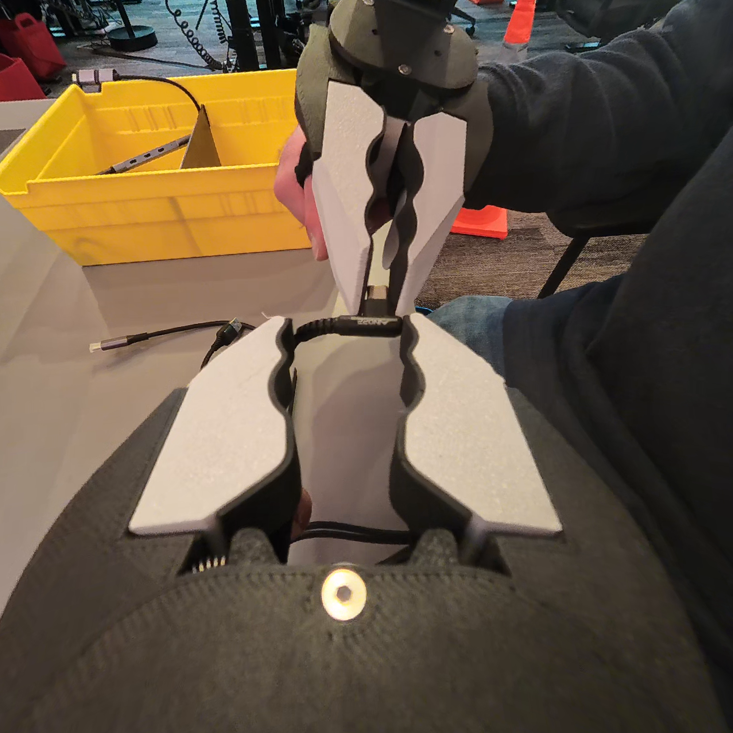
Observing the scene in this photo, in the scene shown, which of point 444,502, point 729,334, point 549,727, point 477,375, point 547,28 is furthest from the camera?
point 547,28

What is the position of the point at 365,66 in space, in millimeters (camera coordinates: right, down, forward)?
(-1, -131, 148)

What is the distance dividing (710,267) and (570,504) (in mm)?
223

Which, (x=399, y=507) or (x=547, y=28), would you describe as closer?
(x=399, y=507)

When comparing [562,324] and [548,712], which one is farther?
[562,324]

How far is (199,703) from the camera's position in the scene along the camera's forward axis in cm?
4.1

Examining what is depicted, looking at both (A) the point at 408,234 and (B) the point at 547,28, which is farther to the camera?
(B) the point at 547,28

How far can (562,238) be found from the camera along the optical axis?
146.1 cm

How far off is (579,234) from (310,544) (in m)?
0.35

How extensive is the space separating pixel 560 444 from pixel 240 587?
0.07m

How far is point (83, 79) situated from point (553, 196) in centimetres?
53.4

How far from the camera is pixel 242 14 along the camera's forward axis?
51.88 inches

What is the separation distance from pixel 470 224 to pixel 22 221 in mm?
1357

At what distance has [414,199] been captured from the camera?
143mm

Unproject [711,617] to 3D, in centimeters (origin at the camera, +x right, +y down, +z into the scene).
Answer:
(18.1, 13.1, 20.7)

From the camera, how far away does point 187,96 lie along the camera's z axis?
399 mm

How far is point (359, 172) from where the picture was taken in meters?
0.14

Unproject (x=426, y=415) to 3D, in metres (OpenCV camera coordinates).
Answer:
(0.014, 0.011, 0.085)

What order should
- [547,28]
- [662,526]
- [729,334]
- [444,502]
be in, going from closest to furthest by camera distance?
[444,502] → [729,334] → [662,526] → [547,28]

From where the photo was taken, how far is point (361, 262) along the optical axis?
132 millimetres

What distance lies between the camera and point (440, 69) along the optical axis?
0.16 m

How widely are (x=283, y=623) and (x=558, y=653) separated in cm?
3.4

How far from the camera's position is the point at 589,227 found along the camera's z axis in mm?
327
